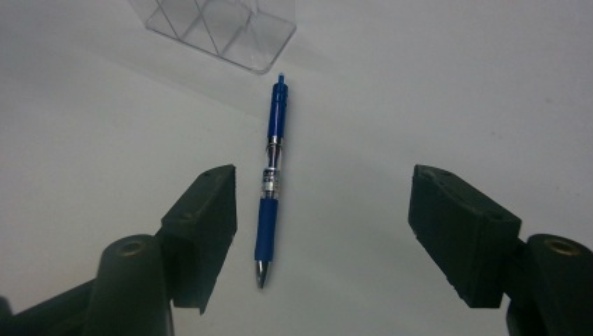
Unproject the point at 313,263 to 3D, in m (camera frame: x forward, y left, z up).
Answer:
(0.189, -0.011, -0.060)

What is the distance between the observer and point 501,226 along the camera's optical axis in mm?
67

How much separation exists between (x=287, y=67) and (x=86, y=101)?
16.4 cm

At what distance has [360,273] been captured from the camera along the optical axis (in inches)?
7.28

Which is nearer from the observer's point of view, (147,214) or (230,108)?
(147,214)

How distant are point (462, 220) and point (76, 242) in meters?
0.230

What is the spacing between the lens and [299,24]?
10.15 inches

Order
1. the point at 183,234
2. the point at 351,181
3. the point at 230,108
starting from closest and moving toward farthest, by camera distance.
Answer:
the point at 183,234 < the point at 351,181 < the point at 230,108

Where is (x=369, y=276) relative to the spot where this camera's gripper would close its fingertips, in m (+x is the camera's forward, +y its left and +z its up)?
(0.072, -0.036, -0.060)

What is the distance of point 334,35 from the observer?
0.251 meters

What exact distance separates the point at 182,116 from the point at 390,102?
0.516 feet

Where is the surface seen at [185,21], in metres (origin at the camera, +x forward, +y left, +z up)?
(0.233, 0.085, 0.112)

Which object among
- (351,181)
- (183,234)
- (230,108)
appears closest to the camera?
(183,234)

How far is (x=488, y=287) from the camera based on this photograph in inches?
2.81

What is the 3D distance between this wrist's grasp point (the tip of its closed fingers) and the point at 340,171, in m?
0.099

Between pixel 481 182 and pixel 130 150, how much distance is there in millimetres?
247

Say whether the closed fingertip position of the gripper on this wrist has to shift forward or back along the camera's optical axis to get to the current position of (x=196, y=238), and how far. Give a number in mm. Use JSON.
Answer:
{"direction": "back", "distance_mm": 44}

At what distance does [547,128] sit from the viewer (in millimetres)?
211

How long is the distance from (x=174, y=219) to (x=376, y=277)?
14.8 cm

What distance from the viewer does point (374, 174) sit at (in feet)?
0.678

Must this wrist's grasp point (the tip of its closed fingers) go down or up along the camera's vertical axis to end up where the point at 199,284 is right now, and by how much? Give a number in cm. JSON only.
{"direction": "down", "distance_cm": 2.0}

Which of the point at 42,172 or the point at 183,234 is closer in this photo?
the point at 183,234

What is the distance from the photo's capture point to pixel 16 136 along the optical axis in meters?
0.235

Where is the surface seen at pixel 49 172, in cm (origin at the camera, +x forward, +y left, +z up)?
(22.2, 18.1, -0.4)

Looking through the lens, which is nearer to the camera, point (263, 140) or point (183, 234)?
point (183, 234)

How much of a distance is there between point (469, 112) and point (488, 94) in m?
0.023

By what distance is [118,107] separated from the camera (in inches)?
9.39
